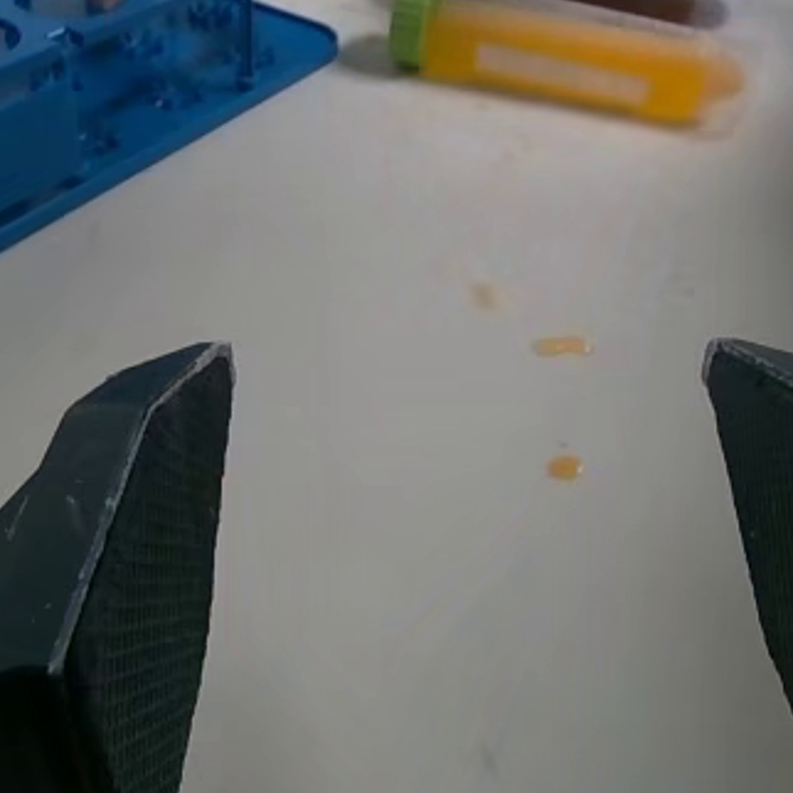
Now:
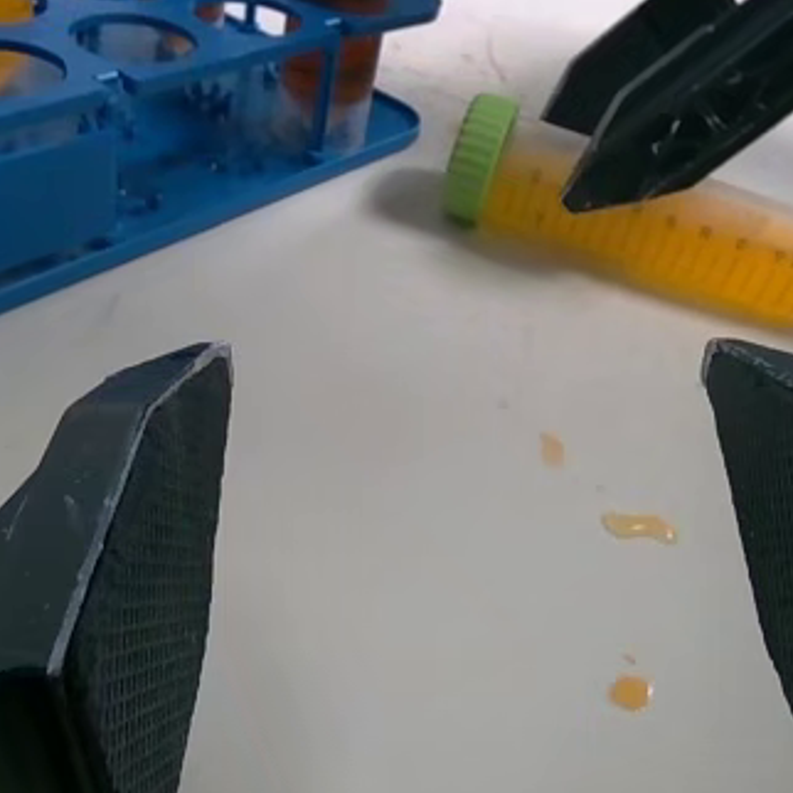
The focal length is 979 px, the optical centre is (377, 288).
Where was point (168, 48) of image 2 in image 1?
[97, 2]
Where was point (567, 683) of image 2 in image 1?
[510, 467]
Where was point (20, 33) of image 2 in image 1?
out of view
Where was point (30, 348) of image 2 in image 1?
[28, 278]
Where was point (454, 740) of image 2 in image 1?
[424, 517]
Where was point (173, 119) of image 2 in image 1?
[115, 65]
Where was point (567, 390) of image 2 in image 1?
[492, 249]
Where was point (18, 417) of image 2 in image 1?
[30, 333]
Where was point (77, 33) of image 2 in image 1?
out of view
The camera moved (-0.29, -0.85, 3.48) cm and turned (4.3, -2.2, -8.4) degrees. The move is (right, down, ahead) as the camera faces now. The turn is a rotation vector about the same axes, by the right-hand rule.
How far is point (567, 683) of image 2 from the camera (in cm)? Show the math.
Match in image 1: (510, 467)
Lens distortion: small
Without the rotation = (510, 467) rotated by (-4.3, 2.2, 8.4) degrees = (517, 566)
Parallax in y = 566 − 683 = -117 px
Pixels from centre = 566 − 288 = 278 px
Depth = (focal length × move down − pixels from centre × move ahead) ÷ parallax = (979 × (-0.85) − 278 × 3.48) ÷ (-117) = (-832.15 − 967.44) ÷ (-117) = -1799.59 ÷ (-117) = 15.4 cm
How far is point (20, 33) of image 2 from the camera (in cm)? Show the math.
Match in image 1: out of view, so can't triangulate
Estimated depth ≈ 20.8 cm
